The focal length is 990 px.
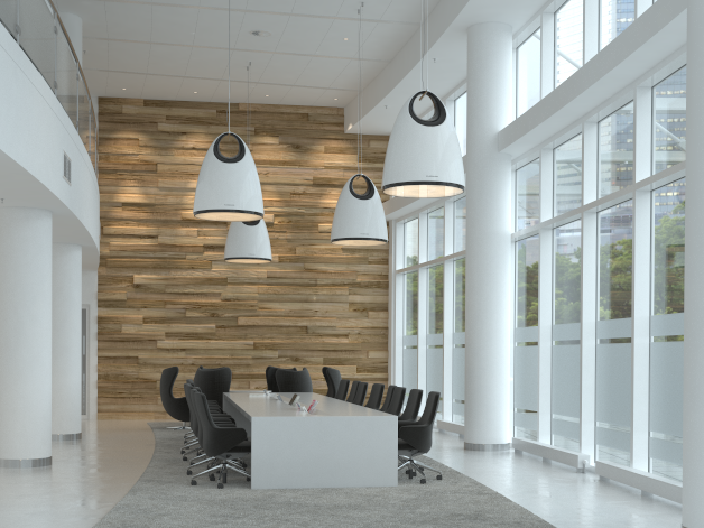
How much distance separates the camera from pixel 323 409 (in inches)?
443

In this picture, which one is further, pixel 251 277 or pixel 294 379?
pixel 251 277

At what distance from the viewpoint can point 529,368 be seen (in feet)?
47.3

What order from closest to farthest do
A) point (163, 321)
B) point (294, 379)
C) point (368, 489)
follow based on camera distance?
point (368, 489)
point (294, 379)
point (163, 321)

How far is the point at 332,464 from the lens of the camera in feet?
32.7

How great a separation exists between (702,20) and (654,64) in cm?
284

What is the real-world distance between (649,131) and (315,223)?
38.1 feet

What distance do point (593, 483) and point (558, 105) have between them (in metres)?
4.51

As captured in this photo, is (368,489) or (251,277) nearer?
(368,489)

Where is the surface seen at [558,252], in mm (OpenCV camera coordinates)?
(2790, -146, 13447)

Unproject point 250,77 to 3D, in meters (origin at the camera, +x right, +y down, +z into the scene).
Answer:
(-1.95, -3.55, 19.67)

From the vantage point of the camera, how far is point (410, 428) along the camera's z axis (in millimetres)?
10322

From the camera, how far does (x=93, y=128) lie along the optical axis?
1632 cm

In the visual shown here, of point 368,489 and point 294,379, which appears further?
point 294,379

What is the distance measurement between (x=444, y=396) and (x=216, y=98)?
7987 millimetres

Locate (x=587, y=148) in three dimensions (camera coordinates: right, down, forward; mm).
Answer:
(2865, -1389, 12225)

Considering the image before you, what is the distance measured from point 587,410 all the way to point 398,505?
4.01m

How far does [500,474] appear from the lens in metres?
11.2

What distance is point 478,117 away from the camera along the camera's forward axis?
1457cm

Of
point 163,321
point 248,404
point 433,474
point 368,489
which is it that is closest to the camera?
point 368,489

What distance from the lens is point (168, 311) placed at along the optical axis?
68.8ft

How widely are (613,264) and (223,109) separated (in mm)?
11966

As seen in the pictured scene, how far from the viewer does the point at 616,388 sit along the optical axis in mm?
11309
